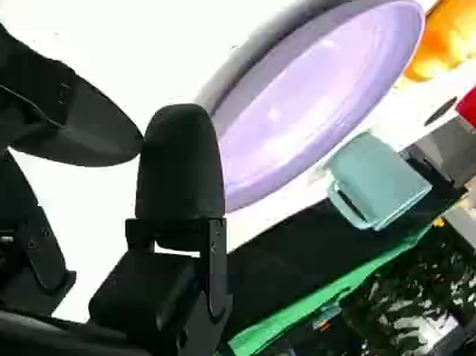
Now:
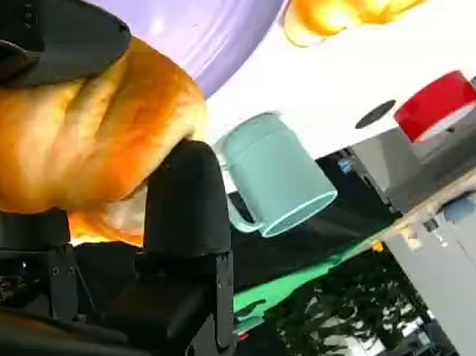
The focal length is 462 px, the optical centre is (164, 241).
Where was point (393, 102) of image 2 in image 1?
[455, 98]
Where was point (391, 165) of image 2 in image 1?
[439, 143]
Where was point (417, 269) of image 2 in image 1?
out of view
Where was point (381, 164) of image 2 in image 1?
[429, 143]
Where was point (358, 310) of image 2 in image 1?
[424, 289]
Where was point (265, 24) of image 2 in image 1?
[387, 85]
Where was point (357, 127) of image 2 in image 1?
[425, 124]
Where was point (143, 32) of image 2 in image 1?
[306, 105]
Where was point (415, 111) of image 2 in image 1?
[475, 102]
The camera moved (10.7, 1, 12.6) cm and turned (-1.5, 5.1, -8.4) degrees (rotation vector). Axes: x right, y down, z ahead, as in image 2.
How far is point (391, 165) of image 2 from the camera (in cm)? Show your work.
Same point in image 1: (439, 143)
Lens distortion: small
Without the rotation = (439, 143) rotated by (1.5, -5.1, 8.4) degrees = (399, 172)
Disparity in x = 399 - 391 = 8 px, too small to triangulate
Depth ≈ 204.4 cm
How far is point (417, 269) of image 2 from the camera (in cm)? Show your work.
Same point in image 1: out of view, so can't triangulate
Depth ≈ 255.8 cm
